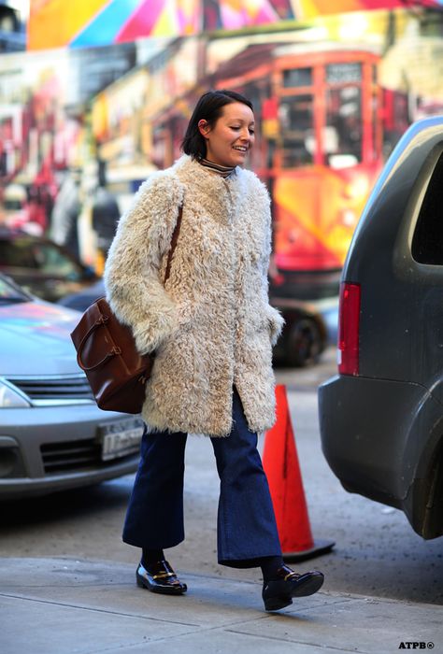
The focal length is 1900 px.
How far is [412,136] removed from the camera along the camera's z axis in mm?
7649

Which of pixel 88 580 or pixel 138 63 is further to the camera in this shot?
pixel 138 63

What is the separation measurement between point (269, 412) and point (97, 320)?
71 cm

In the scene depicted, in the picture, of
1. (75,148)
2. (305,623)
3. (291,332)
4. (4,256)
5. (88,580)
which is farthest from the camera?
(75,148)

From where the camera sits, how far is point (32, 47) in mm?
32537

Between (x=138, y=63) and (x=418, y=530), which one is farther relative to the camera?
(x=138, y=63)

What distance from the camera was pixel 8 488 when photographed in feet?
30.1

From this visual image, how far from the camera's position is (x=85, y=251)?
31.5 m

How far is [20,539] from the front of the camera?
9.47 meters

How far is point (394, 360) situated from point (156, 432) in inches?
38.6

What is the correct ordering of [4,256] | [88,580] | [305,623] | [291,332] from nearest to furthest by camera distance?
1. [305,623]
2. [88,580]
3. [291,332]
4. [4,256]

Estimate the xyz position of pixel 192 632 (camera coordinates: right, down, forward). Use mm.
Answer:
(-93, 964, 5981)

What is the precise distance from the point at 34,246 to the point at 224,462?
19953mm

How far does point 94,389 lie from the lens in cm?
689

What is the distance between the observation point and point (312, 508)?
10701 millimetres

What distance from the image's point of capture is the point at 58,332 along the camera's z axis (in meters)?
10.4

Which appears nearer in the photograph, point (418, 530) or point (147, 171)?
point (418, 530)

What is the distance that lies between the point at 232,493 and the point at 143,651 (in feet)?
3.82

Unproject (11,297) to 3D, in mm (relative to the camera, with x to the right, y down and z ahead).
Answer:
(-1275, -179, 11535)

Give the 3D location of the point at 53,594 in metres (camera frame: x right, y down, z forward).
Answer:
(-0.62, 0.98, 6.96)

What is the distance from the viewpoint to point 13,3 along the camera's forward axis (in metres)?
33.9

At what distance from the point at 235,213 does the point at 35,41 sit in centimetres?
2610

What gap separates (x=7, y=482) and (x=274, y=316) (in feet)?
8.43
